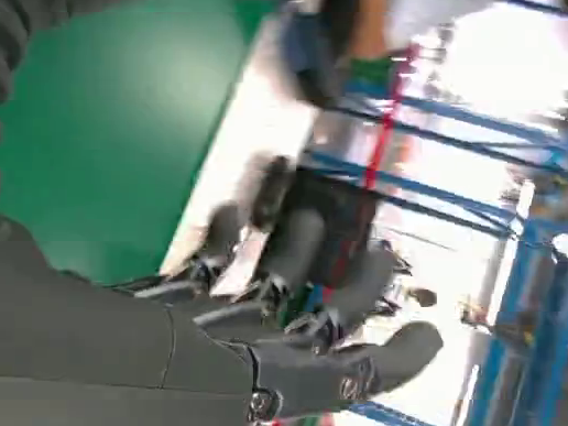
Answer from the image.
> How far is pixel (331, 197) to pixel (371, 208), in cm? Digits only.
18.0
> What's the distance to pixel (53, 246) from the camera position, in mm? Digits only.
549
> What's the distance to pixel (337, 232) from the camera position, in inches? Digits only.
82.4
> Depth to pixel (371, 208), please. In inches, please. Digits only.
80.9
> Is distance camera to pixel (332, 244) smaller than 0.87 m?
No
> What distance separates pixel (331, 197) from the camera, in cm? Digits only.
208.6
